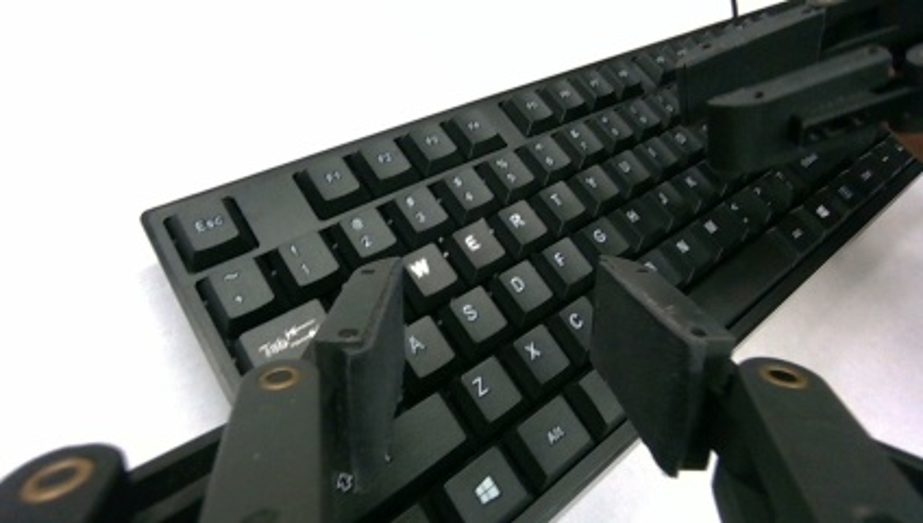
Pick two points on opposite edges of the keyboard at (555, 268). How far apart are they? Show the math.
Actual span: about 13.6 cm
Edge pixels: (497, 95), (618, 457)
Span in the image = sqrt((618 - 497)^2 + (457 - 95)^2) = 382 px
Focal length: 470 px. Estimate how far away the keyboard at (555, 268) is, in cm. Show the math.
Depth = focal length * actual span / span in the image = 470 * 13.6 / 382 = 16.7 cm
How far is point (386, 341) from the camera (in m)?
0.082
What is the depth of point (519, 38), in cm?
24.6
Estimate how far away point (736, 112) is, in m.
0.123
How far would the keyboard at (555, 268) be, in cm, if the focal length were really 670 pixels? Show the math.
Depth = focal length * actual span / span in the image = 670 * 13.6 / 382 = 23.9 cm
